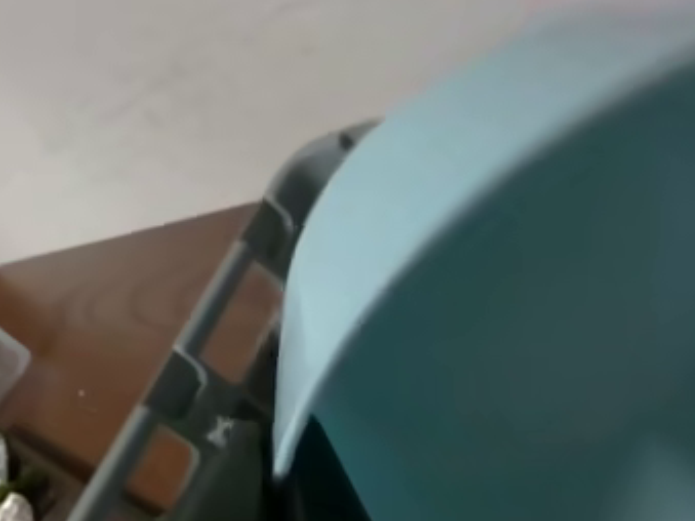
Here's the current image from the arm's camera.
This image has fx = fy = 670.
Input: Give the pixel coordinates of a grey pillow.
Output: I can't answer that: there isn't a grey pillow in the photo.
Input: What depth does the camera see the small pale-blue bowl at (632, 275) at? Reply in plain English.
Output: Depth: 14.1 cm.
